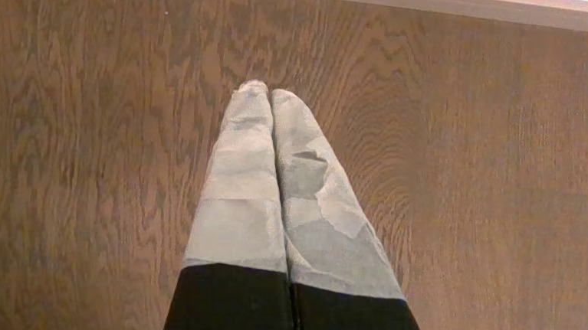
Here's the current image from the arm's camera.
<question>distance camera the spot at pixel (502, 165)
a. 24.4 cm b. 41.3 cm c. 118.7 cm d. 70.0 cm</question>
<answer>d</answer>
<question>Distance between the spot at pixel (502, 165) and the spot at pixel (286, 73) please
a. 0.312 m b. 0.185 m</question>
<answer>a</answer>
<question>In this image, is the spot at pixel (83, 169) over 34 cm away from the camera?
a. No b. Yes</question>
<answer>b</answer>
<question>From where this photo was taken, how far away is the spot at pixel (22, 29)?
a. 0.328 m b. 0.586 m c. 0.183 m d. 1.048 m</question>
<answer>b</answer>
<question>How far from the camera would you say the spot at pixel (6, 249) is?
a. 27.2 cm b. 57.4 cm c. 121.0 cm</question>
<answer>b</answer>
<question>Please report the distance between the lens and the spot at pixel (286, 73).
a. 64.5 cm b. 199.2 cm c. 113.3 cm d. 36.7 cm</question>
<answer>a</answer>
